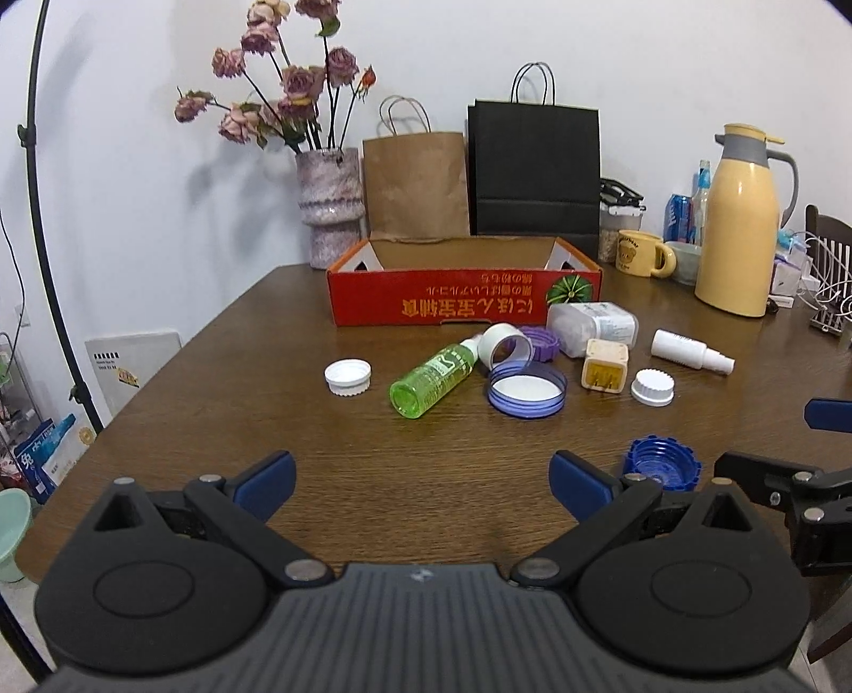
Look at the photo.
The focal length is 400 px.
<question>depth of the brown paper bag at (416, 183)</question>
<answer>~73.7 cm.</answer>
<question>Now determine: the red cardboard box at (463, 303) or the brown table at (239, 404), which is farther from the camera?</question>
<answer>The red cardboard box.</answer>
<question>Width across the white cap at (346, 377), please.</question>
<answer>~4.0 cm.</answer>
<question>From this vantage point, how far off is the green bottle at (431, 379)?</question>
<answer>~30.7 cm.</answer>
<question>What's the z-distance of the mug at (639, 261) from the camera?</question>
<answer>~67.0 cm.</answer>
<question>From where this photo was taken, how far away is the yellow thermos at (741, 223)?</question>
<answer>~43.8 cm.</answer>
